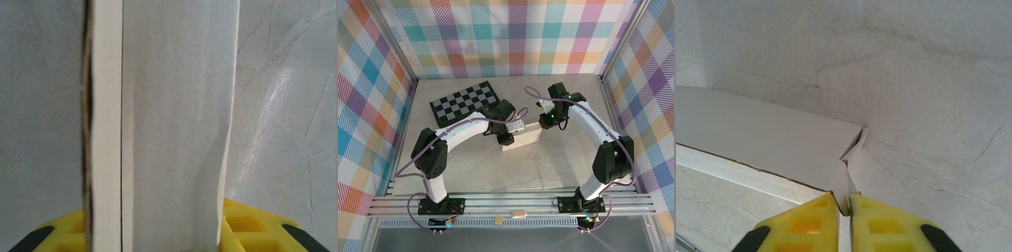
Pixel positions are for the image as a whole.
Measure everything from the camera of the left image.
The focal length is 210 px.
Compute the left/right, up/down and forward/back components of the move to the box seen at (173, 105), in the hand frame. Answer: That's 0.2cm to the right, 5.3cm up and 1.4cm back.
